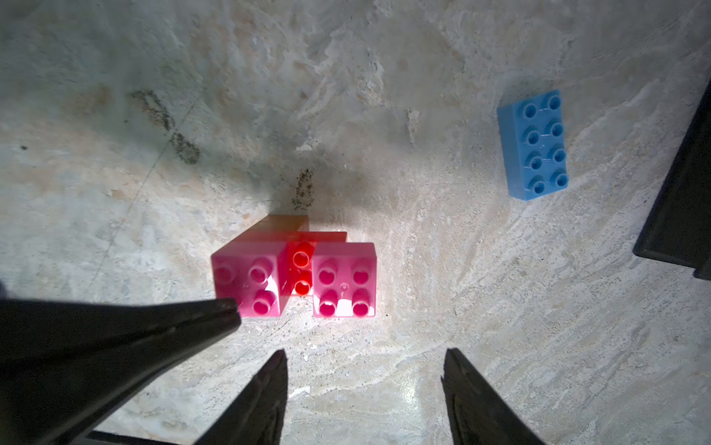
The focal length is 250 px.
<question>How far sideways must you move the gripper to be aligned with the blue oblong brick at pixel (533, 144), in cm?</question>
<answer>right by 11.1</answer>
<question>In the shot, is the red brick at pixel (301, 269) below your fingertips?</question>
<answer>no</answer>
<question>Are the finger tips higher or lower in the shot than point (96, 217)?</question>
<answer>lower</answer>
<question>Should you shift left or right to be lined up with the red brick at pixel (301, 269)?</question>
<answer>left</answer>
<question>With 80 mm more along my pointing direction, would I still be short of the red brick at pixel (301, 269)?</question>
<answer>no</answer>
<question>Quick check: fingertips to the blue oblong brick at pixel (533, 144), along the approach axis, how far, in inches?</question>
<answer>4.2</answer>
